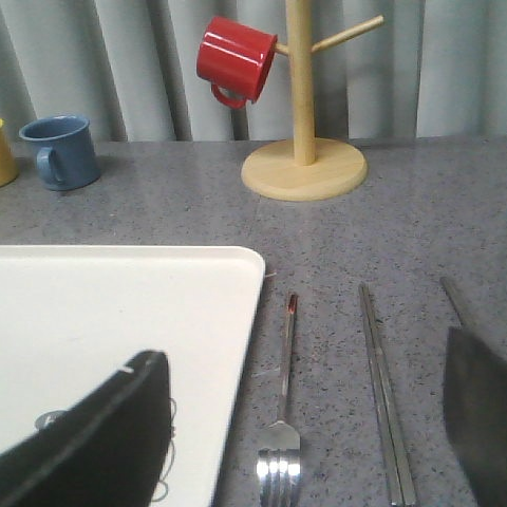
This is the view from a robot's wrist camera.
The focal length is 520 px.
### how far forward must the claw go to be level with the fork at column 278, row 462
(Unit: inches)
5.5 in

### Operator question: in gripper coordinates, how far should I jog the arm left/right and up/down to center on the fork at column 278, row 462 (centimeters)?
left: 1.6 cm, down: 15.3 cm

